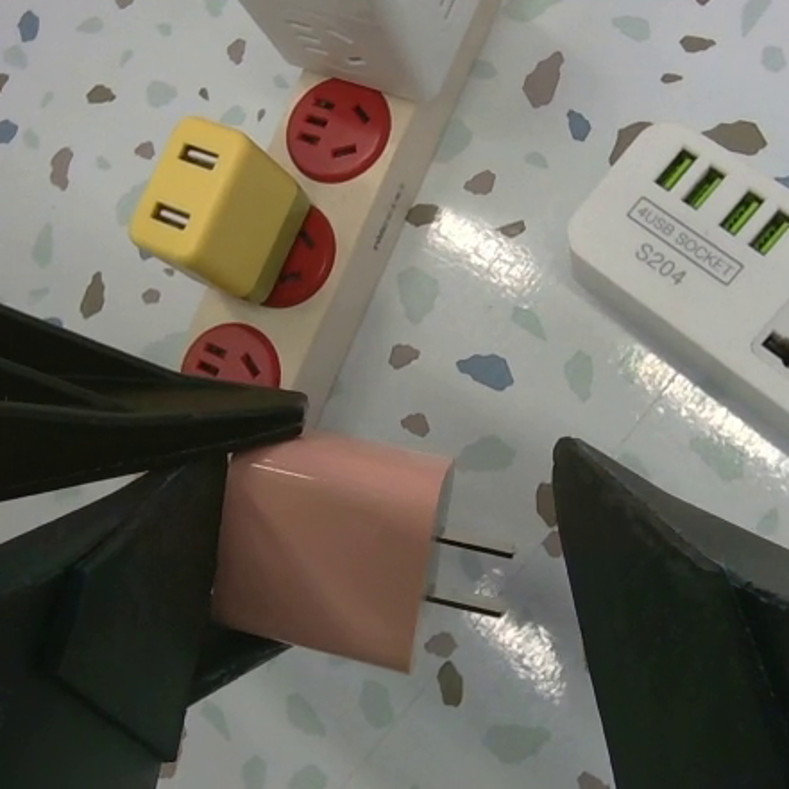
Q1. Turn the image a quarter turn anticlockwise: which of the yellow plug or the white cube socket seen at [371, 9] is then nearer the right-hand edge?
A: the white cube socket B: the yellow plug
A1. B

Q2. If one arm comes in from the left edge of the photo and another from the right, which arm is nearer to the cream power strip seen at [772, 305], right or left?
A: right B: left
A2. A

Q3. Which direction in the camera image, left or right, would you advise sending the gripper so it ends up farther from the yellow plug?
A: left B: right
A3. B

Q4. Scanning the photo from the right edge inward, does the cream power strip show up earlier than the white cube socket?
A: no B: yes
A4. B

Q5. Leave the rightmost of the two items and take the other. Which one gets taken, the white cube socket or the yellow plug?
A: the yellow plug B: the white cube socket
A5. A

